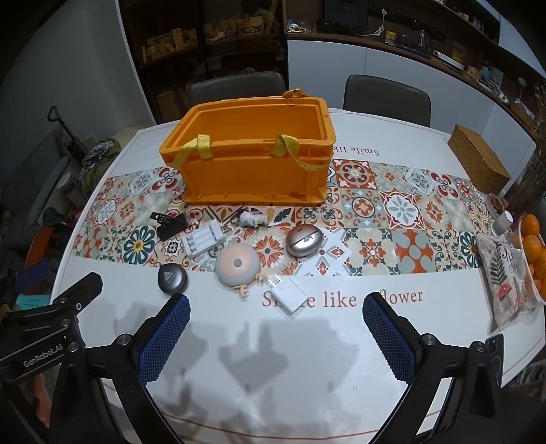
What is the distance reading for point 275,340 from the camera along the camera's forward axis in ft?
0.92

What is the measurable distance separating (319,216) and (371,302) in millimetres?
296

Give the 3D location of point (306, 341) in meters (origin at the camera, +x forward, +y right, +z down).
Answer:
(0.275, 0.044, 0.153)

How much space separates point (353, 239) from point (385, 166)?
0.815 feet

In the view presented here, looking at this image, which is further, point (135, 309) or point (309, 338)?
point (135, 309)

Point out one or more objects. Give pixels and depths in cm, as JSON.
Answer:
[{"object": "white charger", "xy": [289, 293], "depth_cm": 29.2}, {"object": "crate", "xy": [253, 172], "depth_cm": 34.6}, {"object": "silver ball", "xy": [304, 240], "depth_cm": 32.8}]

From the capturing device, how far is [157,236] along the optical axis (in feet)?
1.26

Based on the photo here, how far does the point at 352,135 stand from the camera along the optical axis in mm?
531

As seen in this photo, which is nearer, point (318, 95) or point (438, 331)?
point (438, 331)

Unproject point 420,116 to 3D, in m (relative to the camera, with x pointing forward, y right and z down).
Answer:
(0.581, 0.568, -0.467)

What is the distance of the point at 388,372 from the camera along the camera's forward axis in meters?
0.23

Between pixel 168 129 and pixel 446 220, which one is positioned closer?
pixel 446 220

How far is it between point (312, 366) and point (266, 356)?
0.07 metres

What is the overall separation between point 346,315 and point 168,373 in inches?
11.72

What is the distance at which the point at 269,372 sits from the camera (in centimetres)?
25.4

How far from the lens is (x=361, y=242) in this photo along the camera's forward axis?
0.35 m

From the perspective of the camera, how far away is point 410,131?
1.853ft

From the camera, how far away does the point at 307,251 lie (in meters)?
0.33
